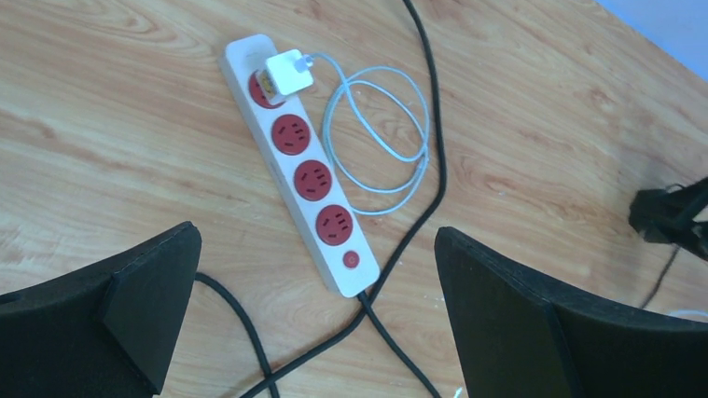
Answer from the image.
Input: Is the white power strip offset to the left relative to the end effector?
1. Yes
2. No
Output: 1.
Input: Measured from the white power strip, is the free red socket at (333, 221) up or down in the camera frame?
1. up
2. down
Output: 2.
Input: For the gripper to distance itself from the free red socket, does it need to move left or right?
1. left
2. right
Output: 1.
